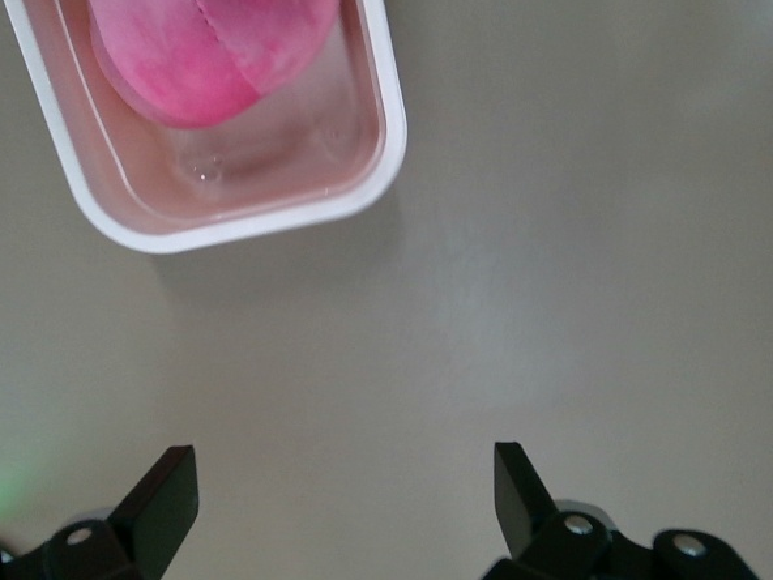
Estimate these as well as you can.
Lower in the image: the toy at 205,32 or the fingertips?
In the image, the fingertips appear lower than the toy at 205,32.
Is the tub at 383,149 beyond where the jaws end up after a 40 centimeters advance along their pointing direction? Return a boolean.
False
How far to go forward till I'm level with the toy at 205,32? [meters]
0.192 meters more.
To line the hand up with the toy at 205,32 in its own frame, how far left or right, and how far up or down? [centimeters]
It's 10.2 centimeters to the left and 19.5 centimeters up in the gripper's frame.
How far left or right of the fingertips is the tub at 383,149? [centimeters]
Estimate: 1.5 centimeters to the right.
